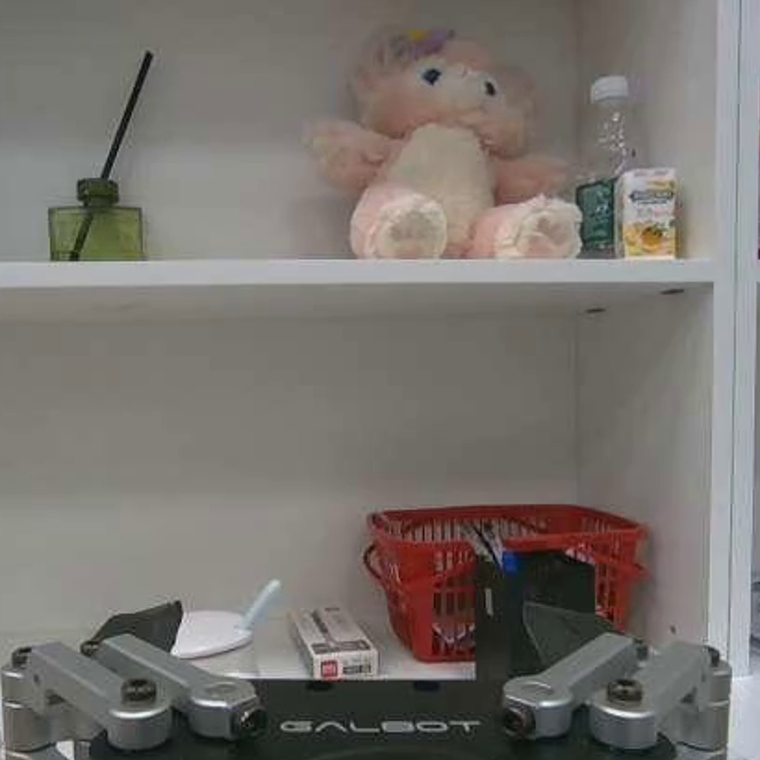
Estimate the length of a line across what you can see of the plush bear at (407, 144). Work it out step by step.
True size ≈ 21.7 cm
Edges: (310, 144), (525, 144)
Size in pixels = 525 − 310 = 215 px
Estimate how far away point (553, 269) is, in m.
0.557
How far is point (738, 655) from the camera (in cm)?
59.4
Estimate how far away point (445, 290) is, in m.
0.584
